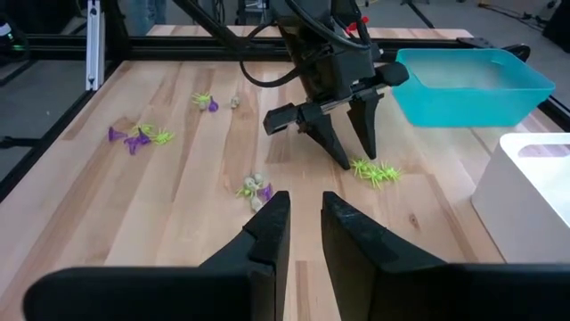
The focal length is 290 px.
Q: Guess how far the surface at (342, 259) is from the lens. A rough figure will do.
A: 8 cm
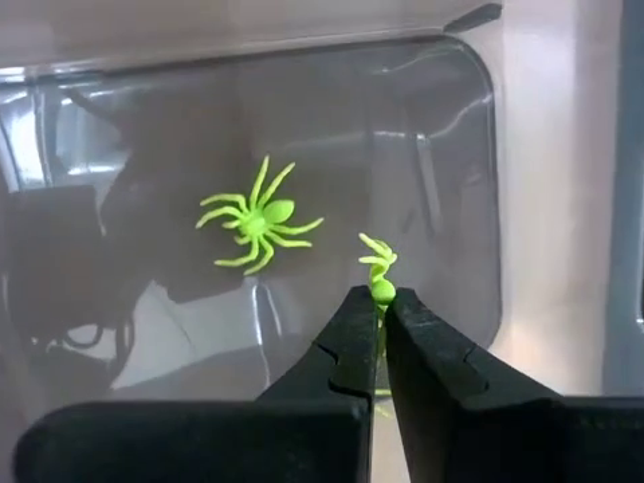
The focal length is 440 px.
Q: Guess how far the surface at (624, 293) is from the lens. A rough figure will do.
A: 17 cm
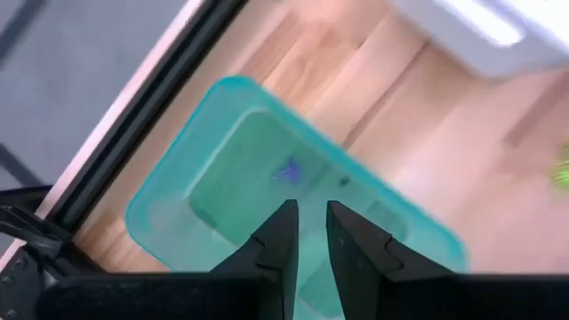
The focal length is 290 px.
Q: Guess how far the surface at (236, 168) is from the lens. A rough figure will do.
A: 24 cm
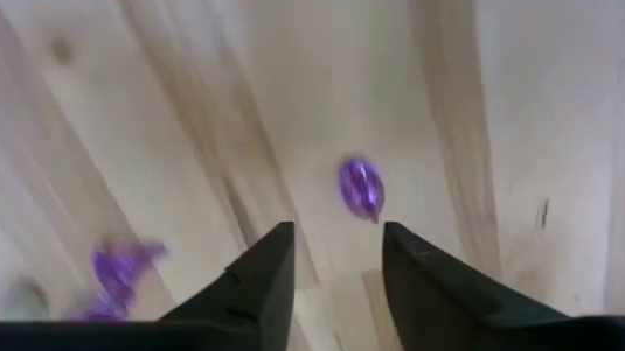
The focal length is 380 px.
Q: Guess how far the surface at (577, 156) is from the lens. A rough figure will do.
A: 14 cm
